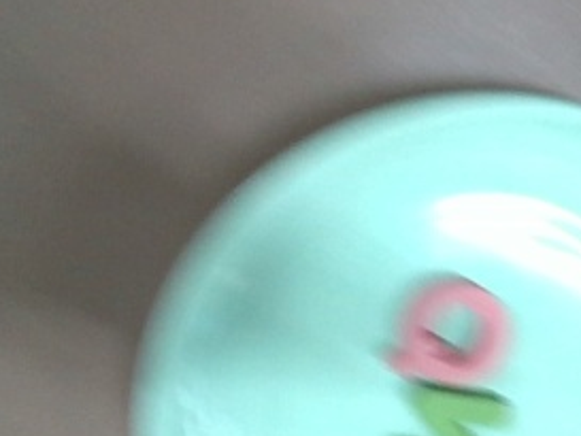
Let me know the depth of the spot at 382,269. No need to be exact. 24 cm
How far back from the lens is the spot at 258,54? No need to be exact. 24 cm
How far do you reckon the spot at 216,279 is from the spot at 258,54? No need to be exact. 6 cm
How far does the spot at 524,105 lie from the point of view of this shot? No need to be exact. 21 cm
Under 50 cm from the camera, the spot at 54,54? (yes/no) yes
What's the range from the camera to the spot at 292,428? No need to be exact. 25 cm
